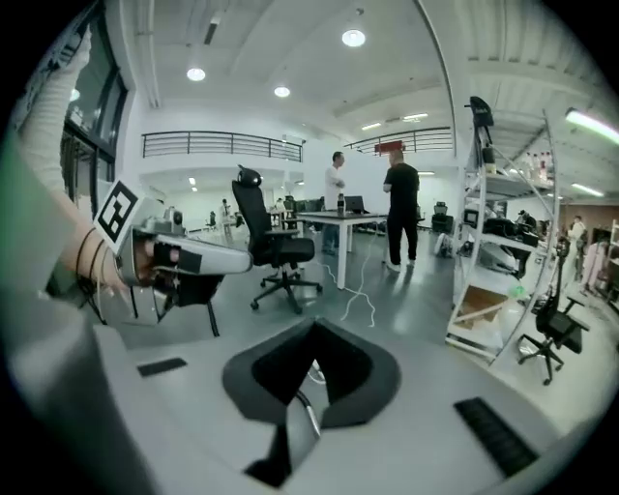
**Question:** In this image, which is closer: the surface at (425, 316) or the surface at (404, 307)?
**Answer:** the surface at (425, 316)

**Question:** In this picture, how far from the camera is the surface at (245, 275)? (Unit: meters) No need to be exact.
**Answer:** 1.89 meters

**Question:** whether the surface at (241, 242) is farther from the viewer than the surface at (401, 189)
**Answer:** yes

